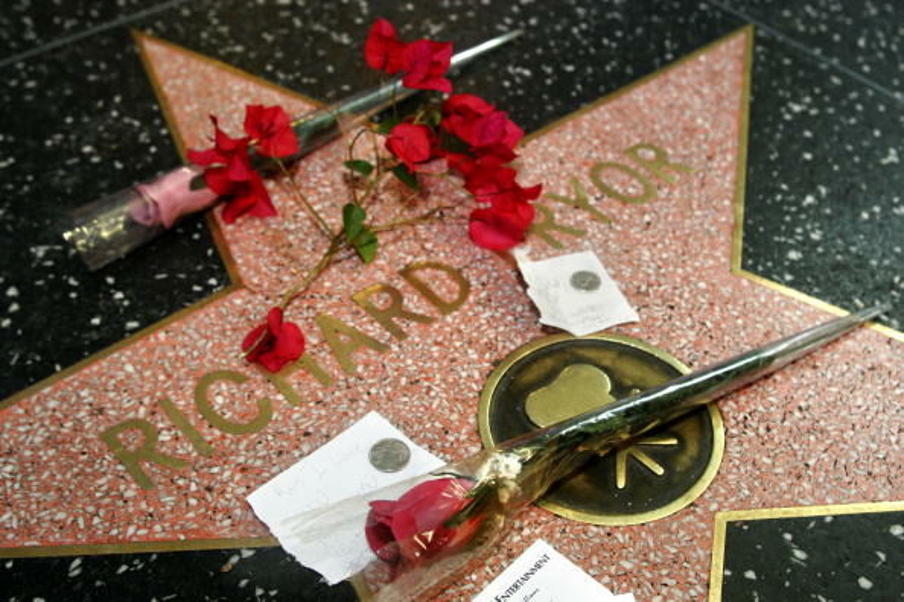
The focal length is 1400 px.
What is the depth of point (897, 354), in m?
0.935
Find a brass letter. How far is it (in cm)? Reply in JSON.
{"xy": [140, 452], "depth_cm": 83.9}
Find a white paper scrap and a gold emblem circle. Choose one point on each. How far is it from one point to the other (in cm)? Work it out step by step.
White paper scrap: at (331, 490), depth ≈ 82.3 cm
Gold emblem circle: at (612, 367), depth ≈ 89.0 cm
Difference in the image plane ≈ 18.6 cm
Depth difference = 89.0 - 82.3 = 6.7 cm
Distance = √(difference in the image plane² + depth difference²) = √(18.6² + 6.7²) = 19.8 cm
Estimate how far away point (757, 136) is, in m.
1.097
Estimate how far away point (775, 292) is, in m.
0.959
